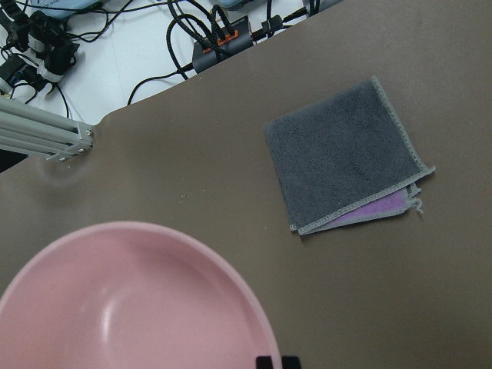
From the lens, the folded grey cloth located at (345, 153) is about 341 millimetres away.
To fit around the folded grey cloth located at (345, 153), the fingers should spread 129 millimetres.
